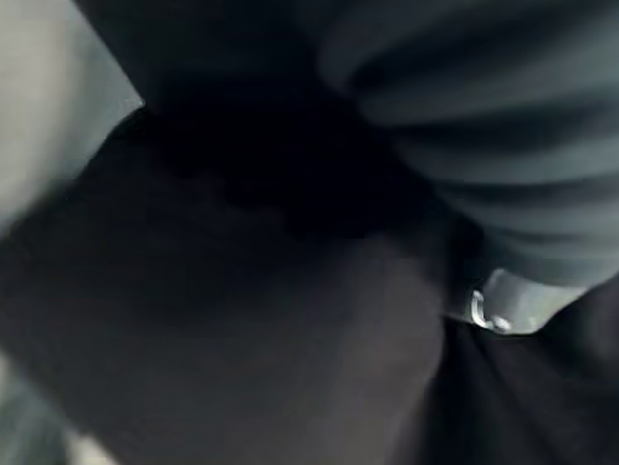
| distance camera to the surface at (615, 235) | 2.9 inches |
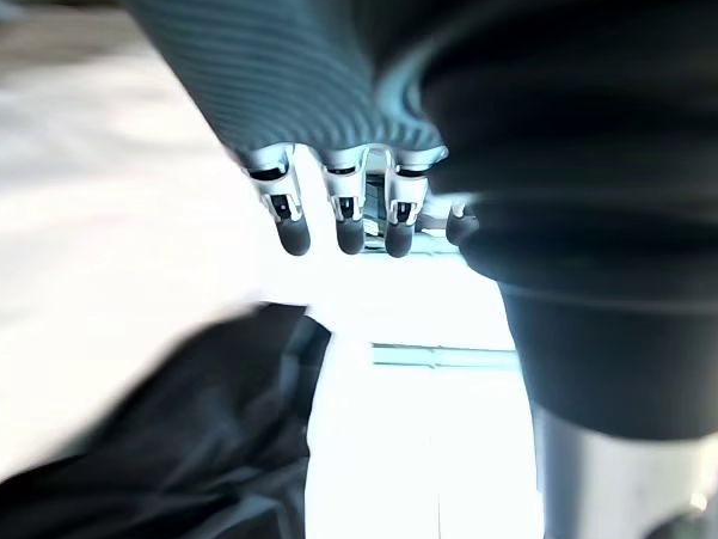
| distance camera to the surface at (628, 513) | 2.6 inches |
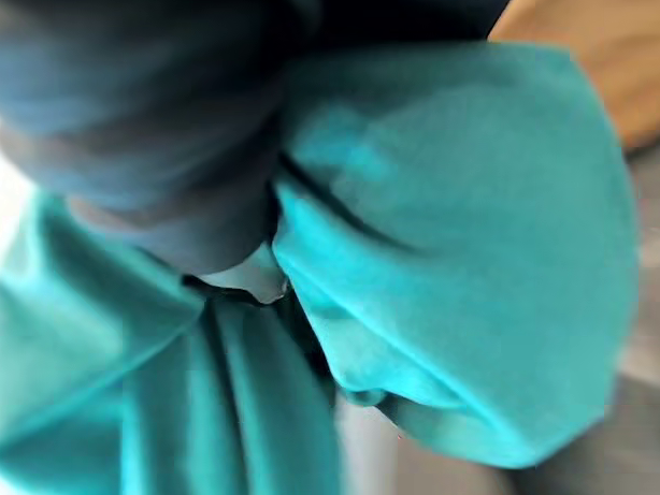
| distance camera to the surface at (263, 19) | 2.0 inches |
